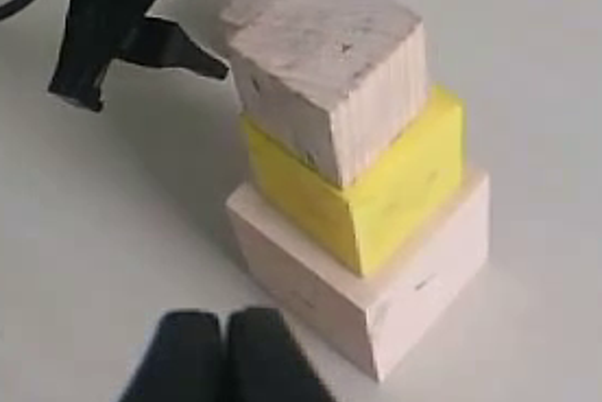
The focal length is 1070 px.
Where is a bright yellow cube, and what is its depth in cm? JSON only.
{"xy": [360, 221], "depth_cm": 40.1}
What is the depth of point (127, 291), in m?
0.55
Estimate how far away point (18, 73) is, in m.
0.65
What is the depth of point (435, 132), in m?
0.40
